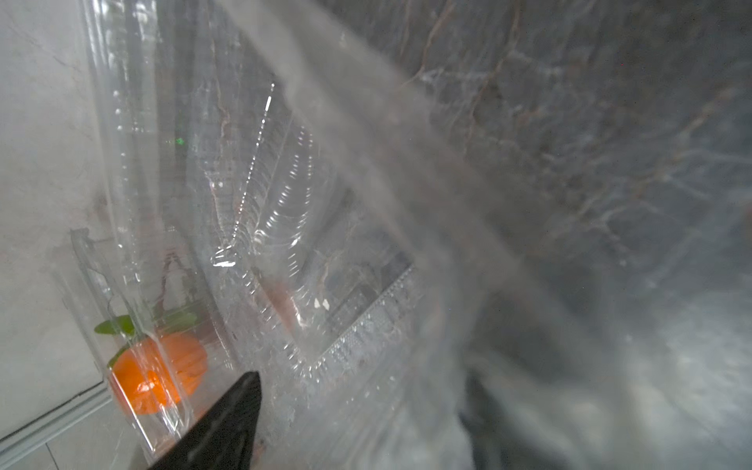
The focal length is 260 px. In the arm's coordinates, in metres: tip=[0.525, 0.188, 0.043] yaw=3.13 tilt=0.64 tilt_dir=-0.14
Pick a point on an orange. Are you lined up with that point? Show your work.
Orange: pixel (155, 378)
Going straight down, the gripper lands at: (400, 340)
Error right in the picture ≈ -0.162 m
Error up in the picture ≈ -0.079 m
Picture right, in the arm's axes = (cos(yaw), sin(yaw)) = (cos(3.13), sin(3.13)) = (-1.000, 0.012)
Picture up, in the arm's axes = (-sin(yaw), cos(yaw)) = (-0.012, -1.000)
Move = error right × picture right + error up × picture up = -0.162 × (-1.000, 0.012) + (-0.079) × (-0.012, -1.000) = (0.163, 0.077) m
Target = tip + move = (0.525, 0.188) + (0.163, 0.077) = (0.688, 0.265) m
Length of the move = √(0.163² + 0.077²) = 0.180 m
Lined up (within 0.02 m)? 0.180 ≥ 0.02, so no
